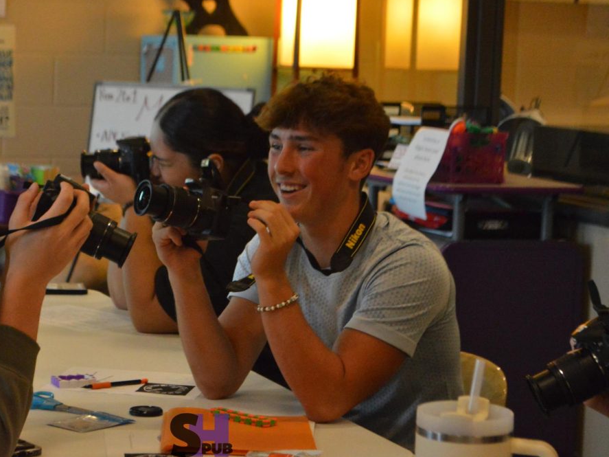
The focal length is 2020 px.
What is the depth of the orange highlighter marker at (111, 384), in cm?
361.3
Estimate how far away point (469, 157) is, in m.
5.57
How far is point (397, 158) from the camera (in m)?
6.14
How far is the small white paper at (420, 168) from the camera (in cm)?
567.2
